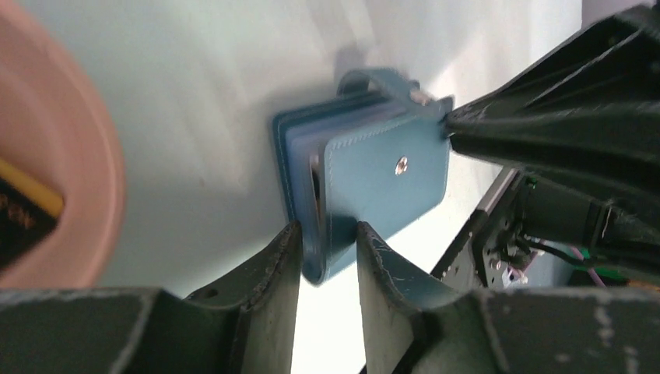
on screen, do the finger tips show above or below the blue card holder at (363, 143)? Below
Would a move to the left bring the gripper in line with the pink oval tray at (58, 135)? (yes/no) Yes
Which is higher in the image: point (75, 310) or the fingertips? The fingertips
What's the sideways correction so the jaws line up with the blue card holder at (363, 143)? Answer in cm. 1.4 centimeters to the right
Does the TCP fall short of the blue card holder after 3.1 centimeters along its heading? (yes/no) No
